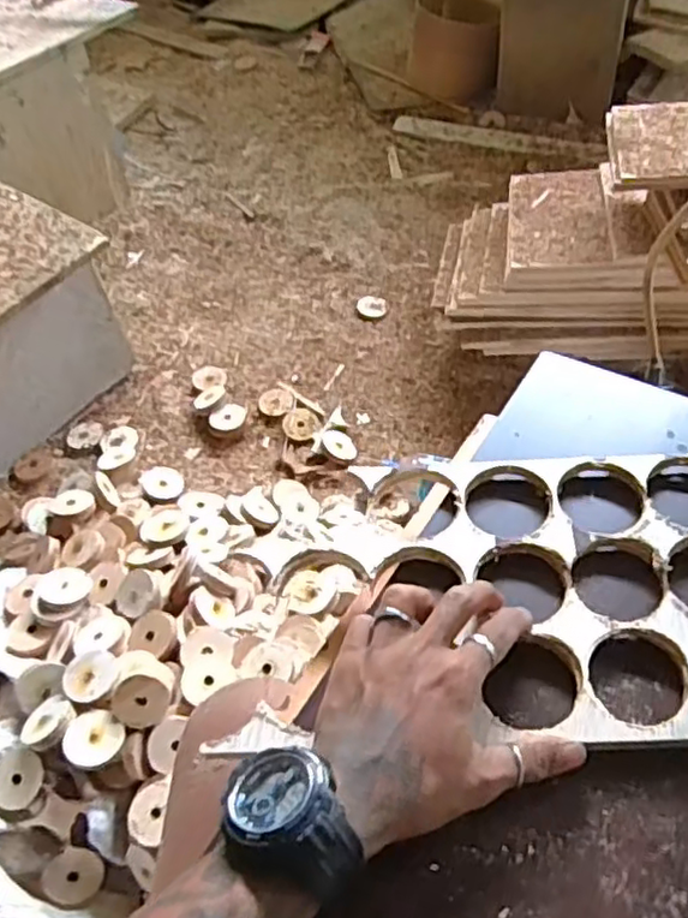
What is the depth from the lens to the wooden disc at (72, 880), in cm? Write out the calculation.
Opposite edges: (40, 876), (104, 876)
True span across the view ~ 5.9 cm
Apparent span = 104 - 40 = 64 px
Focal length ~ 780 px
Distance = focal length * true span / apparent span = 780 * 5.9 / 64 = 71.9 cm
